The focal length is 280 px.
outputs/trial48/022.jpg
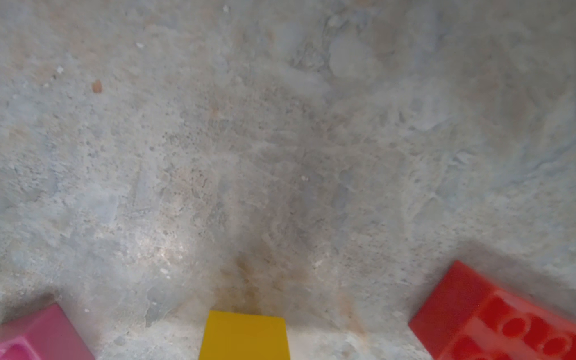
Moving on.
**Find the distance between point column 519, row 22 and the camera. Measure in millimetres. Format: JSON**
{"result_mm": 99}

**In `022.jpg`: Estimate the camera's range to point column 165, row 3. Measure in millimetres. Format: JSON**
{"result_mm": 85}

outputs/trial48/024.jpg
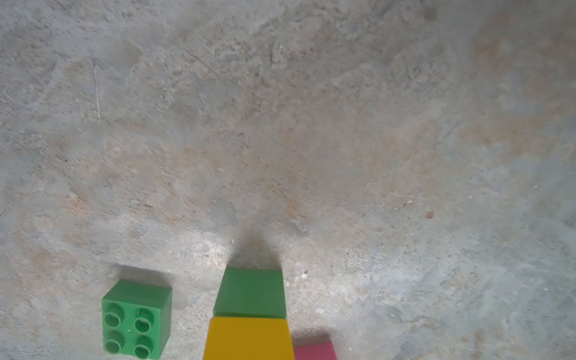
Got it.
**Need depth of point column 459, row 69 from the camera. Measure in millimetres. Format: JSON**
{"result_mm": 140}

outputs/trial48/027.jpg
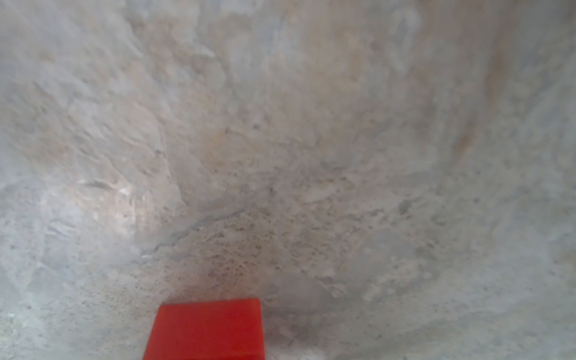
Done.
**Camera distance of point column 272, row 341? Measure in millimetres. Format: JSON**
{"result_mm": 89}

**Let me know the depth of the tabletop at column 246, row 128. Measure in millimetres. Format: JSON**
{"result_mm": 66}

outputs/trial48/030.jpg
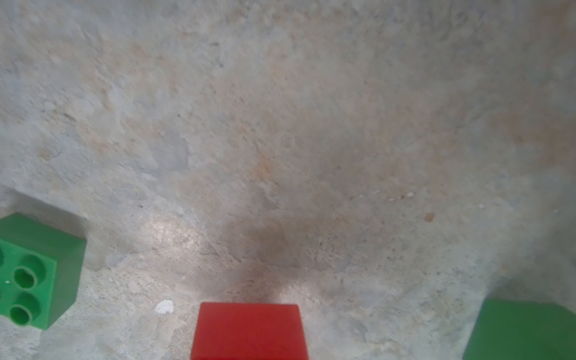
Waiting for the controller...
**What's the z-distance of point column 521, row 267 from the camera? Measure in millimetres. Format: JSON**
{"result_mm": 128}

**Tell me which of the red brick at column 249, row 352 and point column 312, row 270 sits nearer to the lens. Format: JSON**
{"result": "red brick at column 249, row 352"}

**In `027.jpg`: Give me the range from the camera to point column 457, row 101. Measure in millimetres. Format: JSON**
{"result_mm": 72}

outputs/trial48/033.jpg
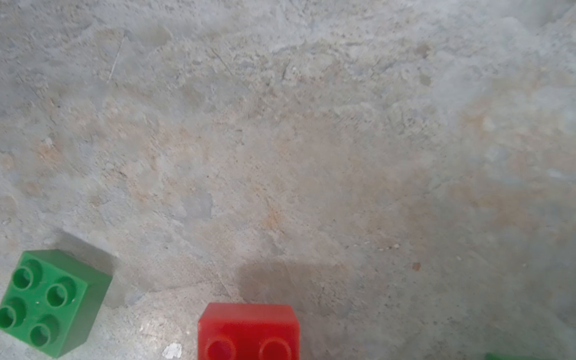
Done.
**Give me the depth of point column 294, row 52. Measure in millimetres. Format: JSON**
{"result_mm": 146}

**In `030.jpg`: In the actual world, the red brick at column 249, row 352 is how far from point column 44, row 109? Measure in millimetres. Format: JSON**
{"result_mm": 112}

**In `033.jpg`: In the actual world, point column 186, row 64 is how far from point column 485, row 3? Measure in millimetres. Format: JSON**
{"result_mm": 146}

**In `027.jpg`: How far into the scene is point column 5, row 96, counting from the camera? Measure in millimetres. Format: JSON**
{"result_mm": 54}

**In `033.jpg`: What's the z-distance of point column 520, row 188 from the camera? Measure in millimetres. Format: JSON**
{"result_mm": 143}

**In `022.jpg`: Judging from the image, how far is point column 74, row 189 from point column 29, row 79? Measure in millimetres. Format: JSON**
{"result_mm": 35}

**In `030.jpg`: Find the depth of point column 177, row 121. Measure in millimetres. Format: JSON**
{"result_mm": 104}

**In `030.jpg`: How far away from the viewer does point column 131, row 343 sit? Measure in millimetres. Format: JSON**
{"result_mm": 118}

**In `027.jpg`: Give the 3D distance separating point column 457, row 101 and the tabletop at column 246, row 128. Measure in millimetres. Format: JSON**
{"result_mm": 49}

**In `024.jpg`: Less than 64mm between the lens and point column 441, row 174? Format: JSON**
{"result": false}

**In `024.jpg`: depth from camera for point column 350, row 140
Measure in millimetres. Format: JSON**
{"result_mm": 142}

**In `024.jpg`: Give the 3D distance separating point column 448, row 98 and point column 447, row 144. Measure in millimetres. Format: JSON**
{"result_mm": 19}

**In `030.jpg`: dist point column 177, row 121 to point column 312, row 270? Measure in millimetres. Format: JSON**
{"result_mm": 80}

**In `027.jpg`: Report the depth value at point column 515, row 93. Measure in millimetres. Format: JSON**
{"result_mm": 74}

